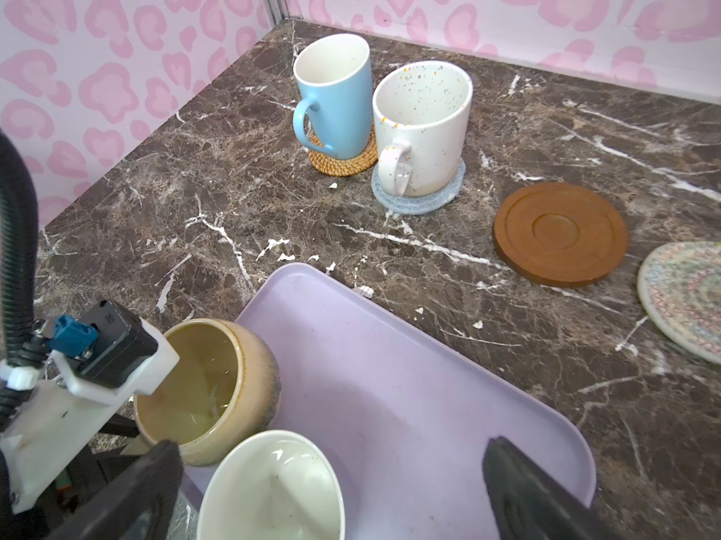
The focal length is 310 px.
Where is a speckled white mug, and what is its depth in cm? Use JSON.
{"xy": [423, 95], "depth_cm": 33.3}
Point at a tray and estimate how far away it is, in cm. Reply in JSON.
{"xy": [402, 410], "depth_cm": 26.4}
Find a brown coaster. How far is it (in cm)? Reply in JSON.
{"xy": [559, 230], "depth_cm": 30.1}
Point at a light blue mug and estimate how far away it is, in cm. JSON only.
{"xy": [328, 91], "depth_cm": 32.0}
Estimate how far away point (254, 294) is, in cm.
33.4
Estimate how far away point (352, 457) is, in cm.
25.6
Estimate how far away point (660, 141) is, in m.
0.33
